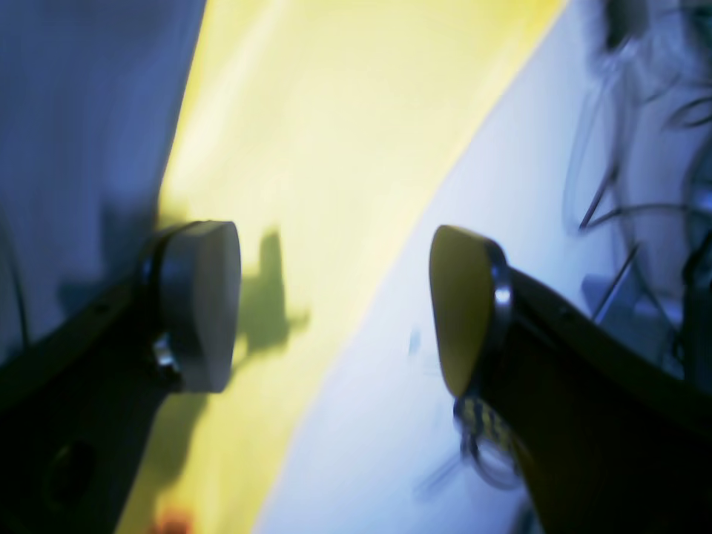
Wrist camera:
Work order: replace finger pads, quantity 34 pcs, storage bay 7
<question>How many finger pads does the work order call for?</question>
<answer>The work order calls for 34 finger pads.</answer>
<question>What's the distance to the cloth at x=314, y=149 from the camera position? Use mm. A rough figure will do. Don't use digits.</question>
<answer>two hundred eighty-eight millimetres</answer>
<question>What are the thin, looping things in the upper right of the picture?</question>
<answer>They look like dark, tangled cables.</answer>
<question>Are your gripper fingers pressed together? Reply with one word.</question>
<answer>No</answer>
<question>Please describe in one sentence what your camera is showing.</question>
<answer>Two dark gripper fingers are held apart in front of a blurry scene with a broad yellow area, a pale bluish-white area, a dark blue area on the left and tangled dark cables on the right.</answer>
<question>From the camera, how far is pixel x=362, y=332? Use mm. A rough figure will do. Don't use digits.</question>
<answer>three hundred eighty-nine millimetres</answer>
